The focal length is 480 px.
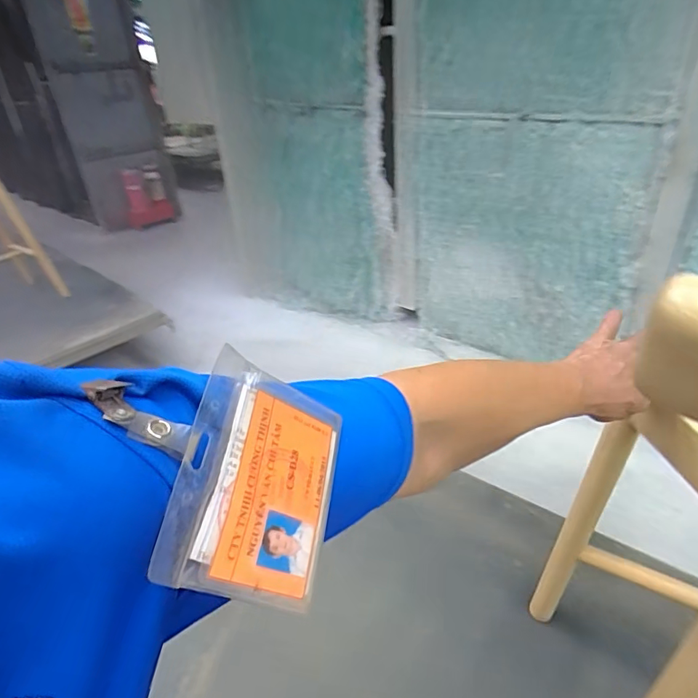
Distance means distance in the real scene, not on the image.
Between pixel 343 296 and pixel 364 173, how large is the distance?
0.69m

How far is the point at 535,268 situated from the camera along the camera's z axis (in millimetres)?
1899

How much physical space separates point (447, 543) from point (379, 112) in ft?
5.83

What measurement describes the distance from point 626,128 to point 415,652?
1555mm

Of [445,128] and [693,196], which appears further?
[445,128]

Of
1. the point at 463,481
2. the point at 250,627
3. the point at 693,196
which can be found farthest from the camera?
the point at 693,196

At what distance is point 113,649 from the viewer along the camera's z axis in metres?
0.16

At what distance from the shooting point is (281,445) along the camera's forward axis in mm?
233

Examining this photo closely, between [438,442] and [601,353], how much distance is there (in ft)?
0.89

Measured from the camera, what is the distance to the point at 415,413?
31.9cm

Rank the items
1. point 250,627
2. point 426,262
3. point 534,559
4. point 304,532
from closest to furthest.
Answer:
point 304,532
point 250,627
point 534,559
point 426,262

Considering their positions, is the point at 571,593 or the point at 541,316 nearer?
the point at 571,593

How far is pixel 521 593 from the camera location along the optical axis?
0.94 metres

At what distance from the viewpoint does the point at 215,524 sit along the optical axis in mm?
197

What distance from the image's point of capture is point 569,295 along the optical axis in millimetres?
1863

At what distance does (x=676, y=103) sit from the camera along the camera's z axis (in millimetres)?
1397

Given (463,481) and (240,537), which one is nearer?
(240,537)

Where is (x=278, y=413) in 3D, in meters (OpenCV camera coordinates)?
(-0.035, 0.032, 0.239)

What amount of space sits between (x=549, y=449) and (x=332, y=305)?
1.45m

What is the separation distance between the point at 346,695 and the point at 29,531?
2.841 ft

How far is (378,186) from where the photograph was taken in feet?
7.23

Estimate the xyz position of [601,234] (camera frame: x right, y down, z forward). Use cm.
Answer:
(88.8, -40.5, 168.6)

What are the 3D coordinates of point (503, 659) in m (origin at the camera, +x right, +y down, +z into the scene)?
(0.272, 0.547, 0.844)
